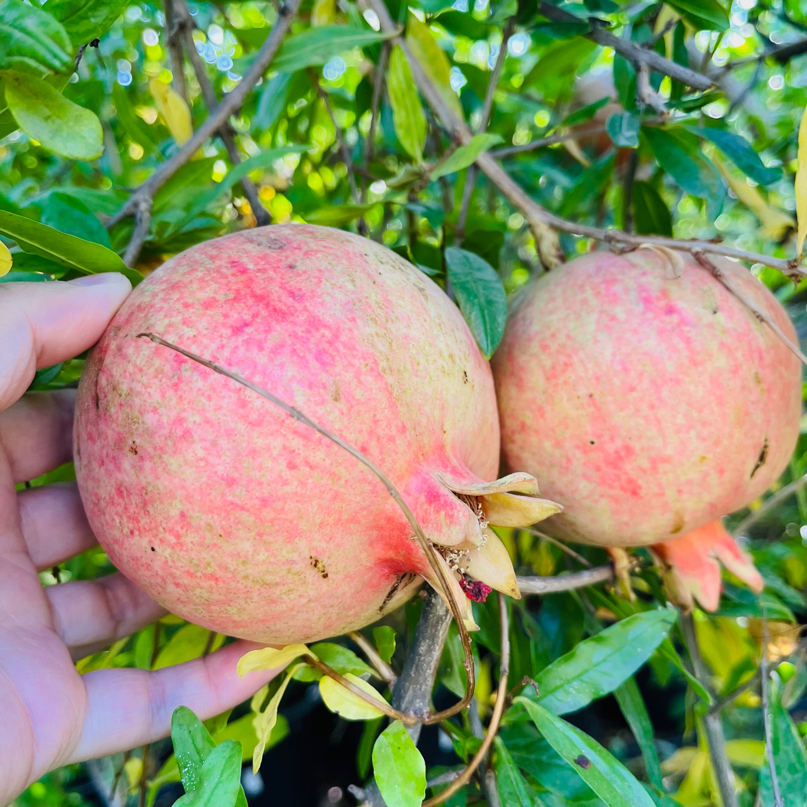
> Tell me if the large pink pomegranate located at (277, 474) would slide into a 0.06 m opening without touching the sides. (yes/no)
no
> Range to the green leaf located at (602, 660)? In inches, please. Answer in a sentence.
Seen from the camera, the green leaf located at (602, 660) lies at a depth of 11.4 in.
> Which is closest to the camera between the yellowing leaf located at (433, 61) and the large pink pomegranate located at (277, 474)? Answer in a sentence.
In the depth comparison of the yellowing leaf located at (433, 61) and the large pink pomegranate located at (277, 474), the closer one is the large pink pomegranate.
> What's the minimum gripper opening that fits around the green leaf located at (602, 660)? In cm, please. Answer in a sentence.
The breadth of the green leaf located at (602, 660) is about 1.6 cm.
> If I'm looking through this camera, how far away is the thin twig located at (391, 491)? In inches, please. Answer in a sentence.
In this image, the depth of the thin twig located at (391, 491) is roughly 9.4 in.
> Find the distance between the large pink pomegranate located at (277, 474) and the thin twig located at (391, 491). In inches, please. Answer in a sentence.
Going straight from the large pink pomegranate located at (277, 474) to the thin twig located at (391, 491) covers 1.1 in.
